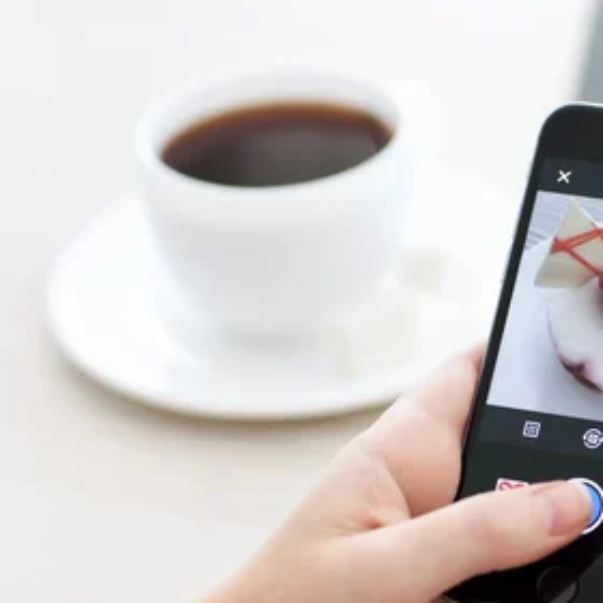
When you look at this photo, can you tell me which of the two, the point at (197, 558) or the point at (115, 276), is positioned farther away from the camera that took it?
point at (115, 276)
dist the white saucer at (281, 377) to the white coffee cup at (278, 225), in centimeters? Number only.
5.4
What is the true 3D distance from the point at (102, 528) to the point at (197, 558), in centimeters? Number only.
3.4
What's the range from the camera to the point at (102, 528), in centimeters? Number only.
71.2
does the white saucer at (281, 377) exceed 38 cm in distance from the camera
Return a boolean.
True
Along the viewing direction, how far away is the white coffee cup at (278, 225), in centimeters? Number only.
73.5
